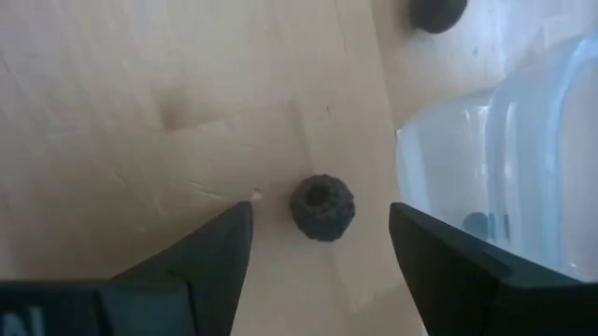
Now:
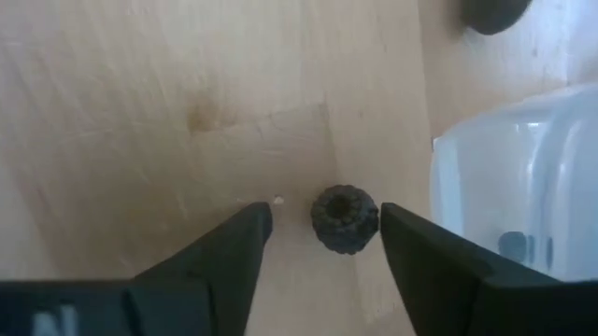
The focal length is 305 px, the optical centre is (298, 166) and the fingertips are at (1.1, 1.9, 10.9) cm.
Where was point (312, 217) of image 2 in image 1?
[292, 209]
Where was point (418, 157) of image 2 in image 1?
[380, 147]
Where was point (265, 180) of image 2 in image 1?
[241, 174]
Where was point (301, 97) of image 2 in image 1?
[271, 94]
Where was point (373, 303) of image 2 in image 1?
[355, 291]
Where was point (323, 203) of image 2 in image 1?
[302, 194]
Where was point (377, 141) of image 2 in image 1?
[342, 133]
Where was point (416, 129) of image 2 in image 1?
[379, 121]
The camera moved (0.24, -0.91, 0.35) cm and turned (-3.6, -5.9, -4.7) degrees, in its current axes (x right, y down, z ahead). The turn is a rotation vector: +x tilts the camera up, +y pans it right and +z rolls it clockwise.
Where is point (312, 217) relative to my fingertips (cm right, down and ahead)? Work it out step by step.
In image 1: (292, 209)
Lens distortion: small
Without the rotation = (292, 209) rotated by (3.6, 5.9, 4.7) degrees = (321, 190)
Shift in y = 190 - 217 = -27 px
Pixels from centre = 190 - 166 = 24 px
Depth = (focal length × move down - pixels from centre × move ahead) / shift = (305 × (-0.91) - 24 × 0.35) / (-27) = (-277.55 - 8.4) / (-27) = -285.95 / (-27) = 10.6 cm
Right of the camera = (x - centre x) × depth / focal length = (312 - 298) × 10.6 / 305 = 0.5 cm
Down from the camera = (y - centre y) × depth / focal length = (217 - 166) × 10.6 / 305 = 1.8 cm
From the fingertips = (right, down, depth) - fingertips = (0.5, 1.8, 10.6) - (1.1, 1.9, 10.9) = (-0.6, -0.1, -0.3) cm
Is that point where the fingertips would close? yes
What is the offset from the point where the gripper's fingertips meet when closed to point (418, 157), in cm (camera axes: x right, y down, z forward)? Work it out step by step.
In image 1: (380, 147)
Lens distortion: small
Without the rotation = (380, 147) rotated by (3.6, 5.9, 4.7) degrees = (417, 135)
Shift in y = 135 - 157 = -22 px
Pixels from centre = 135 - 166 = -31 px
Depth = (focal length × move down - pixels from centre × move ahead) / shift = (305 × (-0.91) - (-31) × 0.35) / (-22) = (-277.55 - (-10.85)) / (-22) = -266.7 / (-22) = 12.1 cm
Right of the camera = (x - centre x) × depth / focal length = (418 - 298) × 12.1 / 305 = 4.8 cm
Down from the camera = (y - centre y) × depth / focal length = (157 - 166) × 12.1 / 305 = -0.4 cm
From the fingertips = (right, down, depth) - fingertips = (4.8, -0.4, 12.1) - (1.1, 1.9, 10.9) = (3.7, -2.3, 1.2) cm
Is that point where the fingertips would close? no
